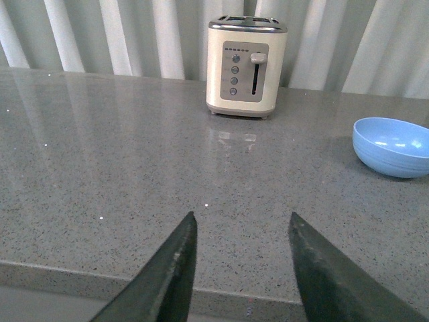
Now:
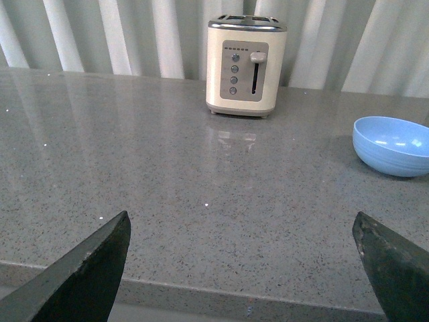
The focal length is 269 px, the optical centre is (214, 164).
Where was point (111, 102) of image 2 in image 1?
[112, 102]
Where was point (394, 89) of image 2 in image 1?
[394, 90]
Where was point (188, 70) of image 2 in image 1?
[189, 71]
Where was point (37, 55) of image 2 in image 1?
[38, 55]
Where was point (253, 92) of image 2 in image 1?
[253, 93]
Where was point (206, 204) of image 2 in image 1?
[206, 205]
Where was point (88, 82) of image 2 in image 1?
[88, 82]
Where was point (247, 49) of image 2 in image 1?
[247, 50]
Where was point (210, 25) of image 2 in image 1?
[210, 25]
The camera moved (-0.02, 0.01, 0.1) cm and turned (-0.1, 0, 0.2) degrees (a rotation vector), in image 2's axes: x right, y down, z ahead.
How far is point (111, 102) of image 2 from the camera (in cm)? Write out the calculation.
In image 1: (112, 102)
Lens distortion: small
Corrected for the turn = (112, 102) rotated by (0.1, 0, -0.2) degrees = (112, 102)
Shift in x = 112 - 111 = 1 px, too small to triangulate
Estimated depth ≈ 63.3 cm
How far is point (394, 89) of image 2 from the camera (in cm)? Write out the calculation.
In image 1: (394, 90)
Lens distortion: small
Corrected for the turn = (394, 90) rotated by (0.1, 0, -0.2) degrees = (394, 89)
Shift in x = 394 - 394 = 0 px, too small to triangulate
Estimated depth ≈ 76.6 cm
